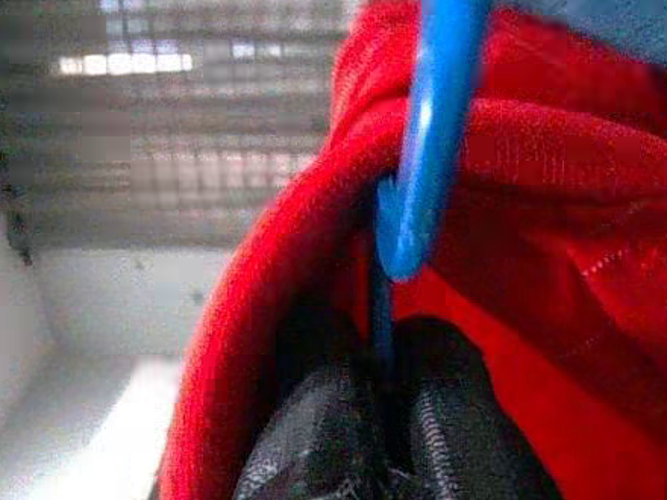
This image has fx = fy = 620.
Could you check which is nearer to the camera, the spot at pixel column 564, row 279 or the spot at pixel column 414, row 475? Tell me briefly.
the spot at pixel column 414, row 475

For my depth test, please say which of the spot at pixel column 191, row 444 and the spot at pixel column 516, row 270 is the farther object. Answer in a sentence.
The more distant is the spot at pixel column 516, row 270.

From the camera's point of view, is the spot at pixel column 329, row 318 more than 4 cm away? Return a boolean.
true

I'd like the distance from the camera to the spot at pixel column 403, row 331. (in centimetres) No need to be exact. Tell me briefly.
Roughly 9 cm from the viewpoint.

